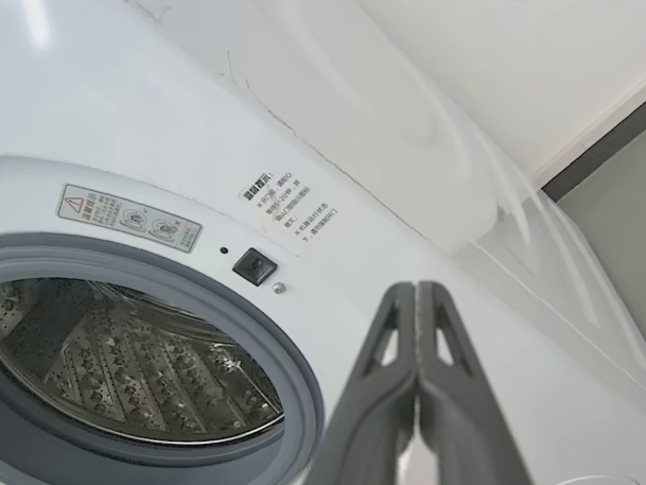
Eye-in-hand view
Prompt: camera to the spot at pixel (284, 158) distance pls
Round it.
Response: 30 centimetres

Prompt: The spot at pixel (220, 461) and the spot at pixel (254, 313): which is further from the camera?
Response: the spot at pixel (220, 461)

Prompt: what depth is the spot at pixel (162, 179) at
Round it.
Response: 31 centimetres

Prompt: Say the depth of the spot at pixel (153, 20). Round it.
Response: 27 centimetres

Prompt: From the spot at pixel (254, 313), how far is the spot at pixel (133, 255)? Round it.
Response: 9 centimetres

